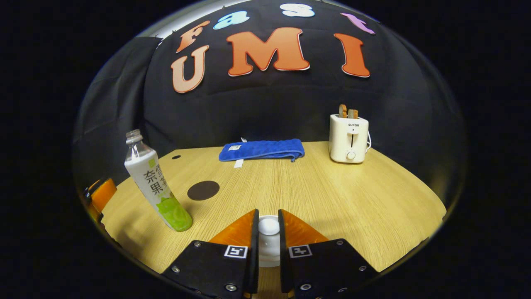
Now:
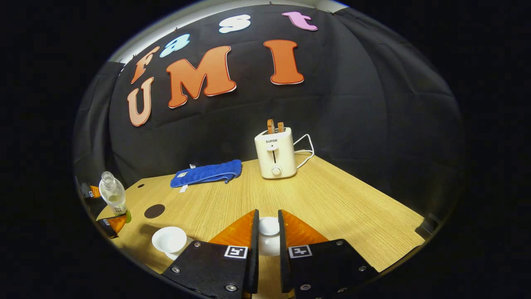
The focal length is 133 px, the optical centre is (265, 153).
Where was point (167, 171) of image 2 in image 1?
[211, 143]
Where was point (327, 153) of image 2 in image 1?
[380, 148]
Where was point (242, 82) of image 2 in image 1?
[314, 64]
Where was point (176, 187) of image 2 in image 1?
[227, 161]
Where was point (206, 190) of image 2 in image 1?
[270, 168]
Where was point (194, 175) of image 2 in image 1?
[252, 149]
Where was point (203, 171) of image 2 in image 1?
[261, 146]
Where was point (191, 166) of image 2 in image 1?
[242, 140]
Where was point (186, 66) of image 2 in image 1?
[251, 38]
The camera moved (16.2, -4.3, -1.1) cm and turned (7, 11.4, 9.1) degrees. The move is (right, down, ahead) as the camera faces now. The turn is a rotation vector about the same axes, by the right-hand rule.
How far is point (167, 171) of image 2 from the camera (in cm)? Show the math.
Match in image 1: (211, 143)
Lens distortion: too large to triangulate
Depth by eye ≈ 64.0 cm
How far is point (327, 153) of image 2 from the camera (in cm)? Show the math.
Match in image 1: (380, 148)
Lens distortion: too large to triangulate
Depth by eye ≈ 67.4 cm
